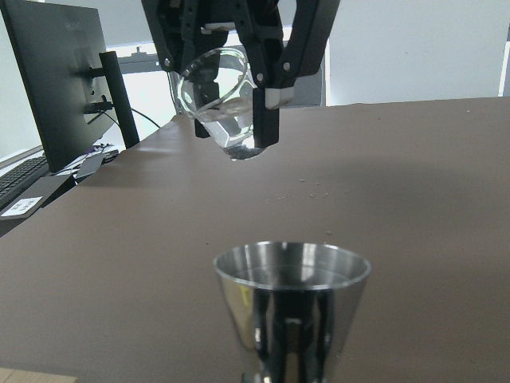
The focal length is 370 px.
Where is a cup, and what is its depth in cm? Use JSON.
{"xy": [292, 293], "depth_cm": 9.9}
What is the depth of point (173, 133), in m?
1.054
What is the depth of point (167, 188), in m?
0.696
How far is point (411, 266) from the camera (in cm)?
41.7
